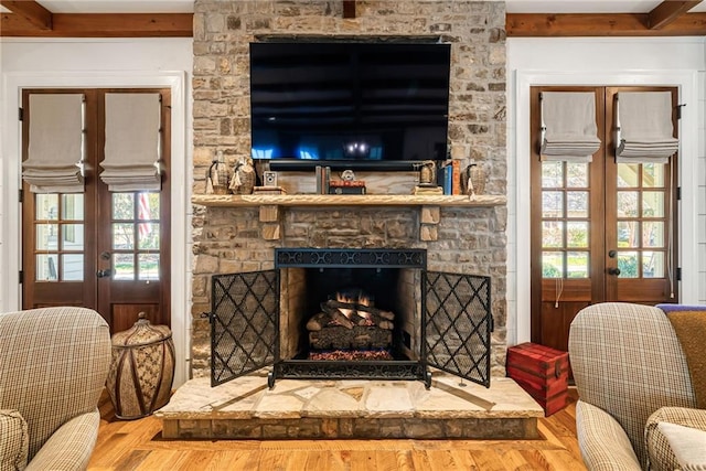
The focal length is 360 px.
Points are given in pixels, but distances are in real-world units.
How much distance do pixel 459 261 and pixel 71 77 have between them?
3.51m

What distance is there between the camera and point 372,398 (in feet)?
7.68

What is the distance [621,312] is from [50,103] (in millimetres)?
4159

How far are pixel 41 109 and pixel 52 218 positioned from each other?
0.91m

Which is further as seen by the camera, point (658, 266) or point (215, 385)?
point (658, 266)

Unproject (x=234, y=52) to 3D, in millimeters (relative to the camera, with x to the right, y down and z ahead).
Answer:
(-911, -1406, 2748)

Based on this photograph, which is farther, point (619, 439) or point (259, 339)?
point (259, 339)

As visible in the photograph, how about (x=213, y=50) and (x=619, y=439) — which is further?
(x=213, y=50)

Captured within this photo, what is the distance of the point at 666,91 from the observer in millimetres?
2998

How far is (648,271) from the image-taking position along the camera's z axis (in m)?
3.02

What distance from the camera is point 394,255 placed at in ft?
8.41

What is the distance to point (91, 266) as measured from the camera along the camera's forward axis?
118 inches

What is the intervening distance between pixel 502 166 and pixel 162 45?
116 inches

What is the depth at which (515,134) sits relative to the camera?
297 cm

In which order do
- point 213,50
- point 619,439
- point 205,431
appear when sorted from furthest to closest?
point 213,50 > point 205,431 > point 619,439

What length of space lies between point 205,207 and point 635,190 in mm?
3528

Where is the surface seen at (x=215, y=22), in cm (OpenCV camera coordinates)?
(-105, -162, 273)

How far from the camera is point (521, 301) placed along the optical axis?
2965mm

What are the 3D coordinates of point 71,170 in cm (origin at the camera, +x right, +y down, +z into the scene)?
(-231, -53, 293)

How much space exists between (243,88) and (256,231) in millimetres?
1103

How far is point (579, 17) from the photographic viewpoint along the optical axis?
2.88m

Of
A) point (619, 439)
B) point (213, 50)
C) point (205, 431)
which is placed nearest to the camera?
point (619, 439)

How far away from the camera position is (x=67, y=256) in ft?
9.86
